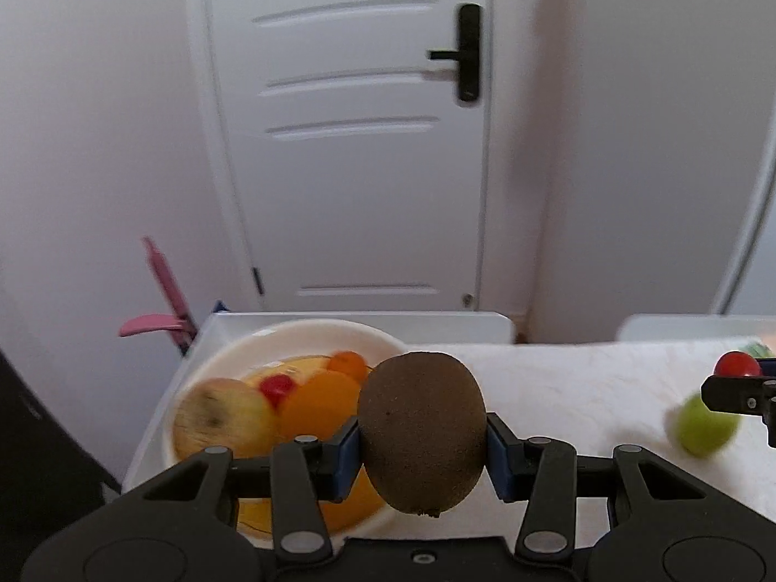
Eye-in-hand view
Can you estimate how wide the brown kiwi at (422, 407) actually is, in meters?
Approximately 0.041 m.
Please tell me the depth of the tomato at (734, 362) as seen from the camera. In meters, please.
The tomato at (734, 362) sits about 0.156 m away.
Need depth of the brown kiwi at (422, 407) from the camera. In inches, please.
The brown kiwi at (422, 407) sits about 5.1 in away.
